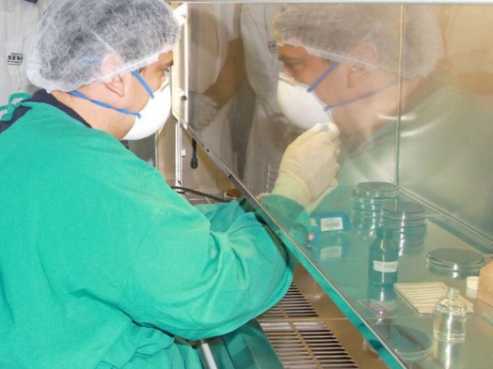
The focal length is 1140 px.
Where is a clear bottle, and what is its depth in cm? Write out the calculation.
Position in the image: (383, 259)
Opposite edges: (383, 228), (383, 284)
Size in the image = 284 − 228 = 56 px
Physical size ≈ 8.1 cm
Depth = focal length × physical size ÷ size in the image = 1140 × 8.1 ÷ 56 = 164.9 cm
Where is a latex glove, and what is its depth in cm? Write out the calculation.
Position in the image: (309, 165)
Opposite edges: (291, 198), (331, 124)
Size in the image = √((331 − 291)² + (198 − 124)²) = 84 px
Physical size ≈ 13.5 cm
Depth = focal length × physical size ÷ size in the image = 1140 × 13.5 ÷ 84 = 183.2 cm
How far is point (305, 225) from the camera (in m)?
1.789
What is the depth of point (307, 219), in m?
1.792
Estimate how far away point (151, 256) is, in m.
1.823
